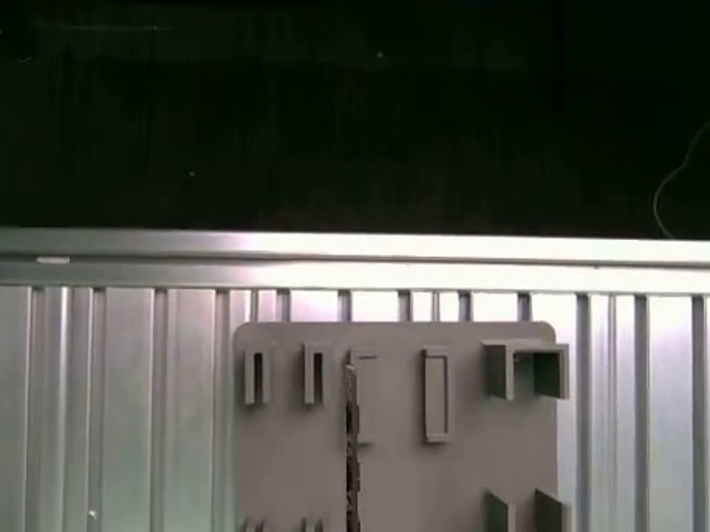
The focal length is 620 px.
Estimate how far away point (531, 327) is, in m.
0.40
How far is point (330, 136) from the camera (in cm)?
118.4
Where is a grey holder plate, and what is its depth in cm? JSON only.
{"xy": [457, 398], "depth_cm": 39.2}
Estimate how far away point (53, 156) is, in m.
1.16
